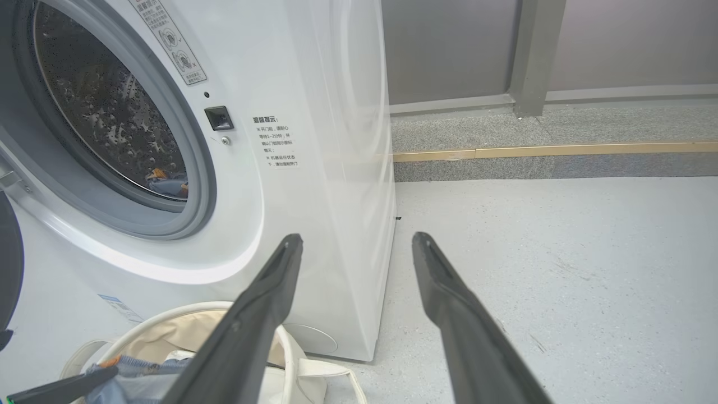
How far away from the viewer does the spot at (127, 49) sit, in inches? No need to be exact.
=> Close to 9 inches.
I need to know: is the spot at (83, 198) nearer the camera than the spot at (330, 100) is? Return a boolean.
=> False
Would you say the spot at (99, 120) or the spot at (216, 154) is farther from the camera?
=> The spot at (99, 120), by depth.
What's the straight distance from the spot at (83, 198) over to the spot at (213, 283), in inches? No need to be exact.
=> 9 inches or so.
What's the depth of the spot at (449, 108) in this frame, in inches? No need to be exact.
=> It's roughly 42 inches from the lens.
